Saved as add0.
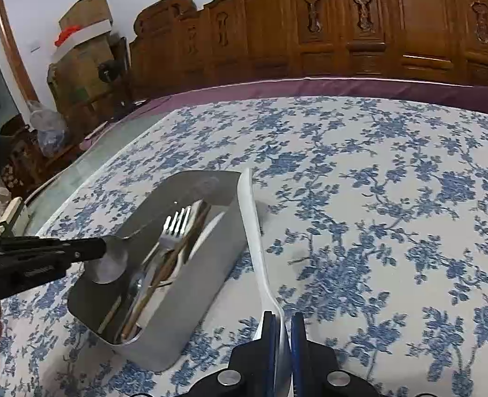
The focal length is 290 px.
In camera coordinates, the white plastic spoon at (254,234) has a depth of 16 cm.
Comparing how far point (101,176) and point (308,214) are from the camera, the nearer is point (308,214).
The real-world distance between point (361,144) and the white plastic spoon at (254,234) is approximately 30 cm.
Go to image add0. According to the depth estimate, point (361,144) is 39 cm from the camera.
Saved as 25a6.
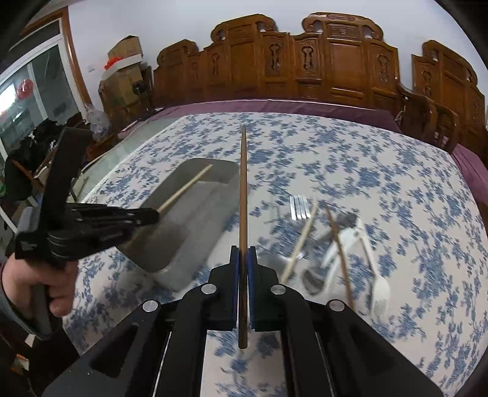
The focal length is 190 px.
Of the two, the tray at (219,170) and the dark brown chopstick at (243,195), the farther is the tray.
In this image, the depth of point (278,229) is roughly 26 cm.
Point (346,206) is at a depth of 26 cm.
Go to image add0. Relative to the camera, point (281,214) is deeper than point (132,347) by 14 cm.
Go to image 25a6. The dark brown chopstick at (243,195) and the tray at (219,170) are 18 cm apart.
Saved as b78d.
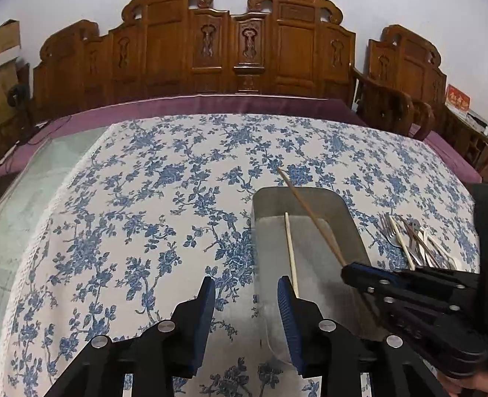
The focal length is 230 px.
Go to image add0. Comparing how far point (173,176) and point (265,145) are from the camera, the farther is point (265,145).
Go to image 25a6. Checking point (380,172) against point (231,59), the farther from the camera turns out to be point (231,59).
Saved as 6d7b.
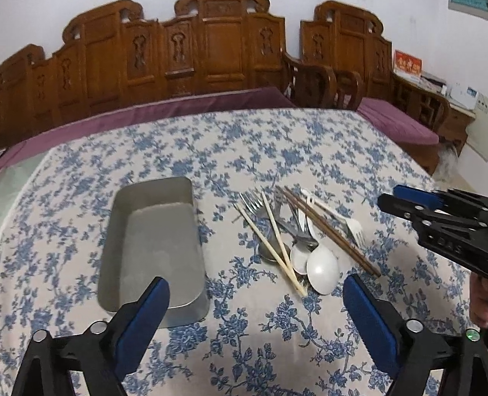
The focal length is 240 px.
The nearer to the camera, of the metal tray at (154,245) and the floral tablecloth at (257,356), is the floral tablecloth.
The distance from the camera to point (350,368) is 19 cm.
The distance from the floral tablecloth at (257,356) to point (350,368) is 11 cm.
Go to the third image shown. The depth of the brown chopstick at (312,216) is 29 cm.
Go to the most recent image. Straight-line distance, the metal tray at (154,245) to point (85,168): 34 cm.
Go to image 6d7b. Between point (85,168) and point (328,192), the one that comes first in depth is point (328,192).
